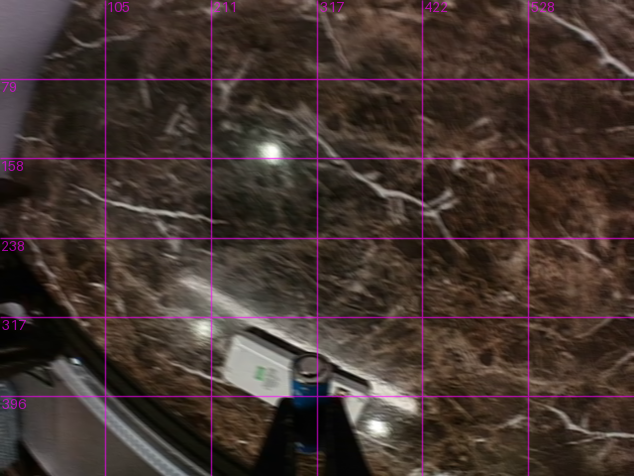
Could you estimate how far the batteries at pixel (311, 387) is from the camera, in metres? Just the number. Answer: 0.081
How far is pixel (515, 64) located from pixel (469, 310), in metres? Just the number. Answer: 0.226
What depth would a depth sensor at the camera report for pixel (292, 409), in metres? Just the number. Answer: 0.085
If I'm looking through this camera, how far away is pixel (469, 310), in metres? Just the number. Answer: 0.262
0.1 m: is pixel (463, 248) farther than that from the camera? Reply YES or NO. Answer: YES
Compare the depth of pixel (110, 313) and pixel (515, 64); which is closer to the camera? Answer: pixel (515, 64)
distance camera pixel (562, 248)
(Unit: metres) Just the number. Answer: 0.235
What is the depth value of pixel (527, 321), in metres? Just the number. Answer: 0.245
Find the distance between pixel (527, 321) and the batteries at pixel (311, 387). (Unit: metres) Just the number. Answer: 0.252
